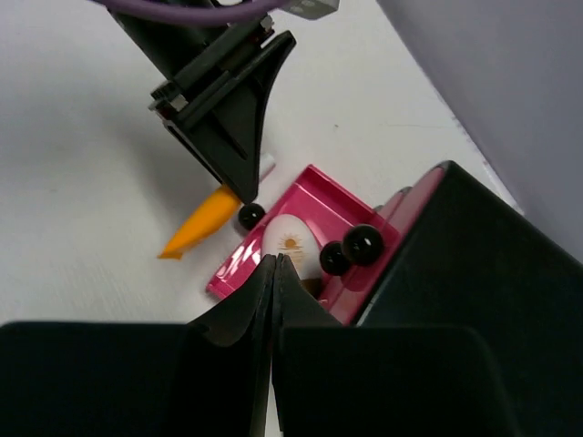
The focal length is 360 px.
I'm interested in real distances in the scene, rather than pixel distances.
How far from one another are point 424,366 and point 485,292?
233 mm

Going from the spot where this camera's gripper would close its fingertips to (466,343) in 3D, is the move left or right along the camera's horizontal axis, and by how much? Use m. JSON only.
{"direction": "right", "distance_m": 0.023}

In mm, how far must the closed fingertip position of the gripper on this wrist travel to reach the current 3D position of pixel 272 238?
224

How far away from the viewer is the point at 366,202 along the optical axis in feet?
1.43

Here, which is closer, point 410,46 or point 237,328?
point 237,328

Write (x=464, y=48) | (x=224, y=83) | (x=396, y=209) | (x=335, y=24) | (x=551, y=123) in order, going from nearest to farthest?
(x=224, y=83)
(x=396, y=209)
(x=551, y=123)
(x=464, y=48)
(x=335, y=24)

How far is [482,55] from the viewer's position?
0.45 meters

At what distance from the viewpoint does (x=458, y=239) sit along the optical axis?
238 millimetres

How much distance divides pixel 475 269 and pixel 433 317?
47 millimetres

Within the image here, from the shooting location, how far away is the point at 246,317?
3.29 inches

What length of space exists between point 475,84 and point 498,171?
0.12 meters

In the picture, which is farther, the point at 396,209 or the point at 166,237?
the point at 166,237

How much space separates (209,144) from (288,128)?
21.6 cm

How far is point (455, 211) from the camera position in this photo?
0.24m

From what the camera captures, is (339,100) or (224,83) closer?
(224,83)

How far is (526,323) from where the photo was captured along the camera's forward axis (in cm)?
23.3

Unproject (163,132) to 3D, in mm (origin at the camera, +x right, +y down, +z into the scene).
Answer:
(-147, -105, 407)

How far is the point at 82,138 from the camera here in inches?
15.21

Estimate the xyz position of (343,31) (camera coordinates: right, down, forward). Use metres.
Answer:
(0.073, -0.272, 0.499)

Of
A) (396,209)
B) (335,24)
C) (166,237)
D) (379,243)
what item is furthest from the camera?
(335,24)

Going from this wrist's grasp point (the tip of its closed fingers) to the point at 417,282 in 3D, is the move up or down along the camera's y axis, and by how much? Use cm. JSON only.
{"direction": "down", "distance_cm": 2.0}

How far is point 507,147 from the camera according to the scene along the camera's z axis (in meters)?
0.47

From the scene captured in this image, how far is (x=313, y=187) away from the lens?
16.32 inches

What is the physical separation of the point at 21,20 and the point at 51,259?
28.5cm

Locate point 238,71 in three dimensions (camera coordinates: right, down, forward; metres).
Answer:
(-0.035, -0.098, 0.229)

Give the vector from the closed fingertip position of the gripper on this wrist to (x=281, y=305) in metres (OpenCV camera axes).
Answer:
(0.004, 0.004, -0.058)

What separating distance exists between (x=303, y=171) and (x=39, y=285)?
289 millimetres
